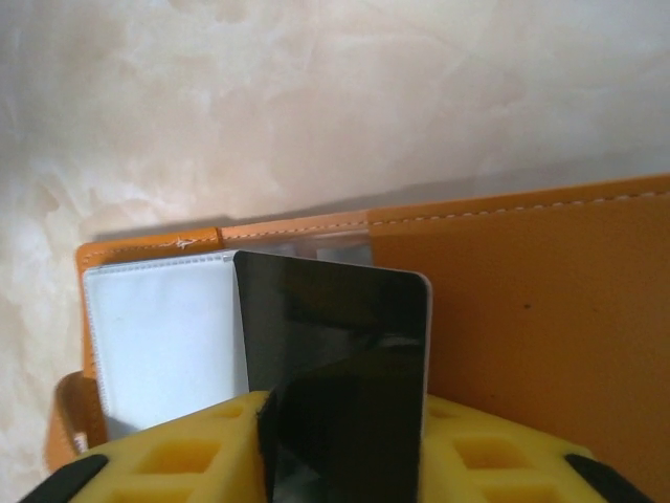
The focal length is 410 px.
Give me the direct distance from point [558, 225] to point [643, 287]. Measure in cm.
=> roughly 1.7 cm
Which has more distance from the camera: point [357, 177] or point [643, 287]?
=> Point [357, 177], by depth.
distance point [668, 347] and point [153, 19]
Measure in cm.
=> Somewhere around 14.4 cm.
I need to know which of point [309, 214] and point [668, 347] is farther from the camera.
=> Point [309, 214], I'd say.
